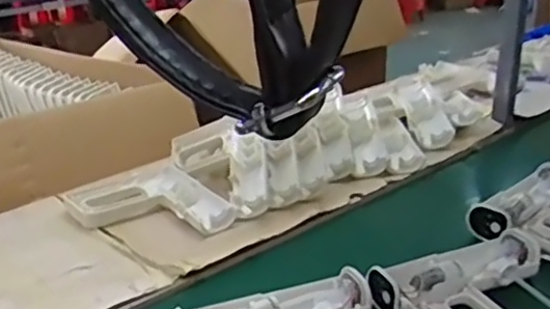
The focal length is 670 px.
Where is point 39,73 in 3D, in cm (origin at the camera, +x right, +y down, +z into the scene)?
(-53.0, -18.4, 146.6)

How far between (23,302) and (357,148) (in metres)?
0.598

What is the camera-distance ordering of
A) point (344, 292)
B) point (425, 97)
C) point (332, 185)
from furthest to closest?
1. point (425, 97)
2. point (332, 185)
3. point (344, 292)

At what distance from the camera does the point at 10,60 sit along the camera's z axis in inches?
62.32

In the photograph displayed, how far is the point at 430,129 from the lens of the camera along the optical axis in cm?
120.9

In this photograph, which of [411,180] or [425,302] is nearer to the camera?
[425,302]

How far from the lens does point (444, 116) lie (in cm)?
122.9

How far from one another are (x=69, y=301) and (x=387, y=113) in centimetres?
73.7

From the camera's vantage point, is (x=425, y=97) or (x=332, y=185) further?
(x=425, y=97)

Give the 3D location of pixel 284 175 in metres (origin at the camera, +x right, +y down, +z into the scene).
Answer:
(0.014, 0.032, 1.007)

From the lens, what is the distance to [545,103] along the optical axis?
59.73 inches

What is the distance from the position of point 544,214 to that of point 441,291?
227 mm

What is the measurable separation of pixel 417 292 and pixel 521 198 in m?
0.269

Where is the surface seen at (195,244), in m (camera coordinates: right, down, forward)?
(-0.106, 0.120, 0.884)

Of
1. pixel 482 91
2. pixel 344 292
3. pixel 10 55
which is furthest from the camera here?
pixel 10 55

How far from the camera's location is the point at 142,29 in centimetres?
16.9

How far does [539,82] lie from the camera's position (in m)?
1.525

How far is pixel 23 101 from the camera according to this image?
1.449m

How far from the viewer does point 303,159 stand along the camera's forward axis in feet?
3.460

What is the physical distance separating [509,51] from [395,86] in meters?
0.355

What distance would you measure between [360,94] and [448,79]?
363 millimetres

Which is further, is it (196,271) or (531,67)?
(531,67)

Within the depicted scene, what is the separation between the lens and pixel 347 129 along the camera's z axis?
1152 millimetres
